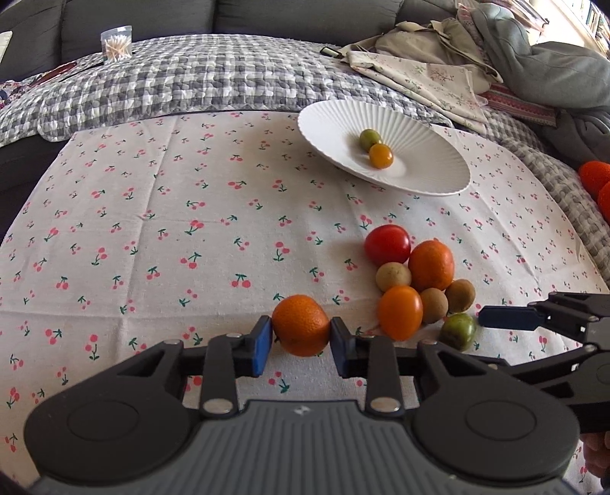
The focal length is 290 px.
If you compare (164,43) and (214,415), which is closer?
(214,415)

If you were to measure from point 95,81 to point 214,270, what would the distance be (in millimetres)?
420

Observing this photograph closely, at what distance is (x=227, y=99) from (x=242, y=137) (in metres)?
0.09

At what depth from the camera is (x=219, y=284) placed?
0.651 ft

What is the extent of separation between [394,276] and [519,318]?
0.11 m

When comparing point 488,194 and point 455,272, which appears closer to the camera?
point 455,272

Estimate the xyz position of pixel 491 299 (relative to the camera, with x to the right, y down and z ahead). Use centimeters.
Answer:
(17.7, 4.1, 21.9)

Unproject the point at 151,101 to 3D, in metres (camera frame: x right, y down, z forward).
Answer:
(-0.220, -0.226, 0.329)

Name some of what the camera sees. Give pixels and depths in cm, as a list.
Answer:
- small orange (301, 324): 13.8 cm

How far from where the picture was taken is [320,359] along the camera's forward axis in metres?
0.17

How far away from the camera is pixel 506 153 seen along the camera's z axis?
0.42 meters

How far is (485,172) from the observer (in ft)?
1.24

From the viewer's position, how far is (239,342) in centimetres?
10.4

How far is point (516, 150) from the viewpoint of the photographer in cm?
43.0

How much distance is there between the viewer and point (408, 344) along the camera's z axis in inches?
7.24

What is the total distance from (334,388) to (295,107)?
14.69 inches

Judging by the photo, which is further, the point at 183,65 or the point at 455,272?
the point at 183,65

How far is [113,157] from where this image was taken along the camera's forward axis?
28.1 cm
